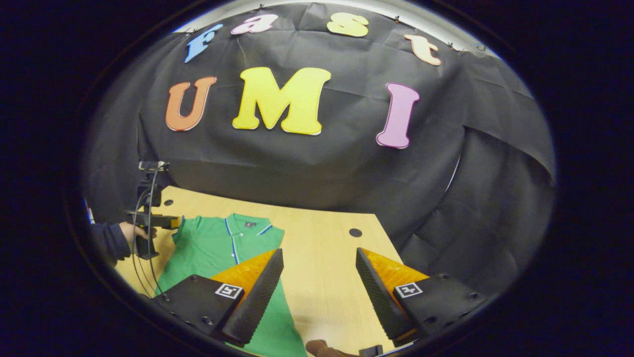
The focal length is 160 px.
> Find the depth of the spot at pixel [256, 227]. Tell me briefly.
It's roughly 0.521 m from the lens.
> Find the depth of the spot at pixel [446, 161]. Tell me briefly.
It's roughly 0.603 m from the lens.
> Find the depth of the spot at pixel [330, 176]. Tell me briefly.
It's roughly 0.638 m from the lens.
